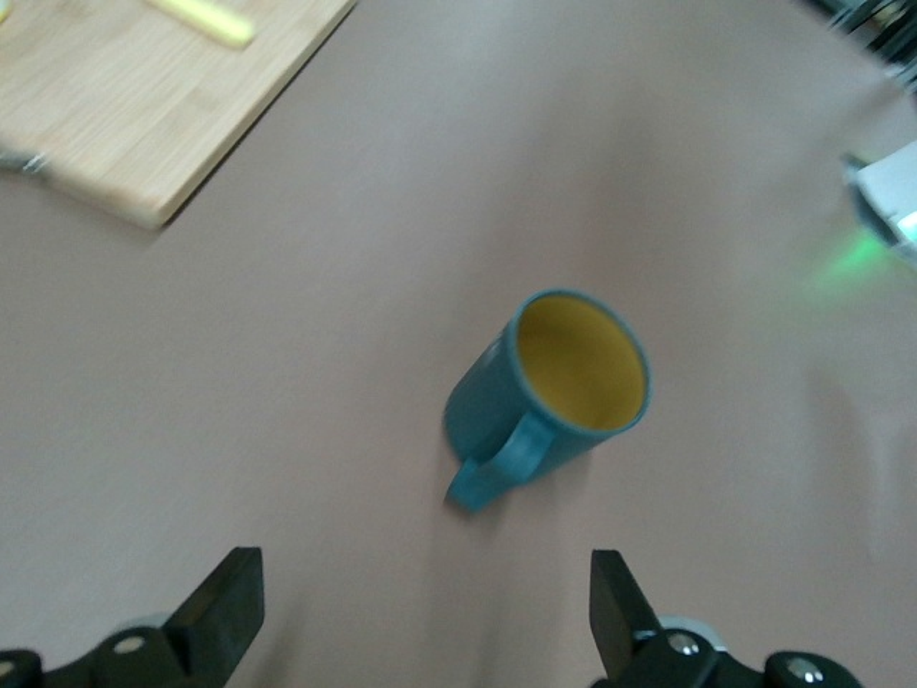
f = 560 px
In its own frame, the gripper should go toward the cup @ 559,386 by 6.6 centimeters to the right and 2.7 centimeters up.
The lateral move that lines the hand up with the cutting board @ 132,103 is 18.5 centimeters to the left.
Relative to the jaws, the side-to-side position of the handle @ 479,483 is 1.8 centimeters to the right.
The vertical component of the cutting board @ 132,103's offset from the gripper axis, in the wrist image, is 19.3 centimeters up.
Moving straight along its axis, the tool tip reaches the level of the handle @ 479,483 after 10.6 centimeters.
The approach-axis offset between the TCP and the cutting board @ 132,103 is 17.7 centimeters.
